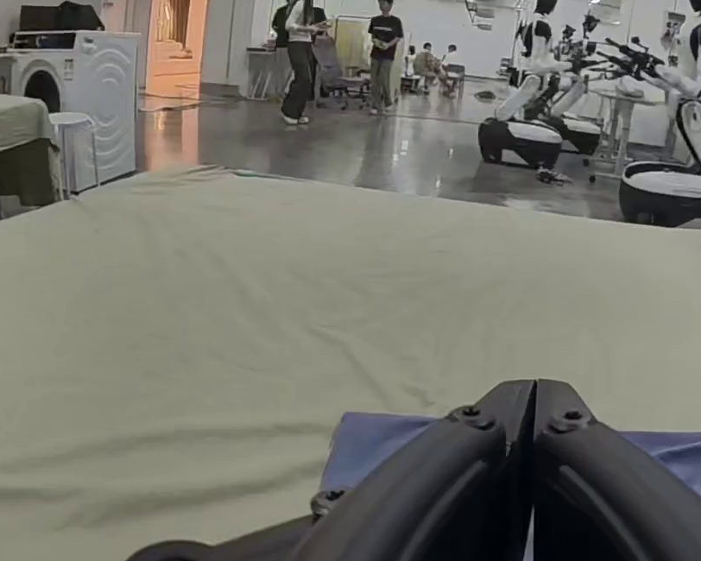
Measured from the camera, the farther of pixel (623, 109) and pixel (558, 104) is pixel (558, 104).
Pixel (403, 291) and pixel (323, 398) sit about 265 mm from each other.
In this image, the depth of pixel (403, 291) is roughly 711 mm.
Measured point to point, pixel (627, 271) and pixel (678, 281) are 98 mm apart.
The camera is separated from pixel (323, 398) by 490 mm.
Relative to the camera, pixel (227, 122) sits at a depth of 5502 mm.
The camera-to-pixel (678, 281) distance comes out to 727 mm.
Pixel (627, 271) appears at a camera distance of 777 mm.
